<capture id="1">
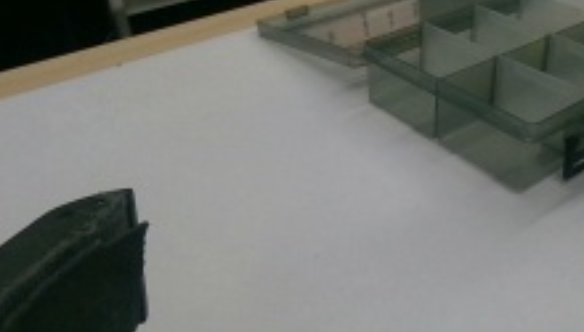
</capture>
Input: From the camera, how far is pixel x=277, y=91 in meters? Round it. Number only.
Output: 0.39
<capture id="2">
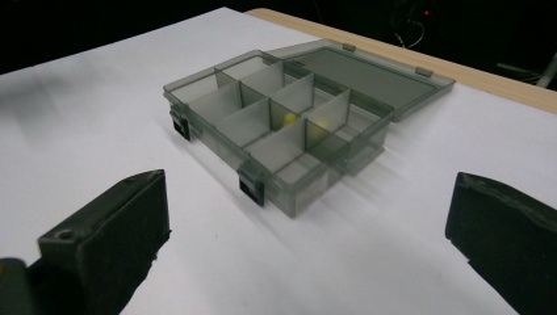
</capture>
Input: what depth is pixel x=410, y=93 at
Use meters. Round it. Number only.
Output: 0.32
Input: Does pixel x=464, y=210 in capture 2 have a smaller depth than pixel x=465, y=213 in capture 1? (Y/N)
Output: Y
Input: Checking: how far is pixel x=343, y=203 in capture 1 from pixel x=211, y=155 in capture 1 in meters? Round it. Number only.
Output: 0.09
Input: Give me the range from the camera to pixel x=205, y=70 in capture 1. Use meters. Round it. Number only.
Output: 0.42
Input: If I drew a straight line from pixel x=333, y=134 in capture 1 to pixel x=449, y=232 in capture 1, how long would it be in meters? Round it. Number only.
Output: 0.10
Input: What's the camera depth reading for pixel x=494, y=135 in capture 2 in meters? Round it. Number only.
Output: 0.27
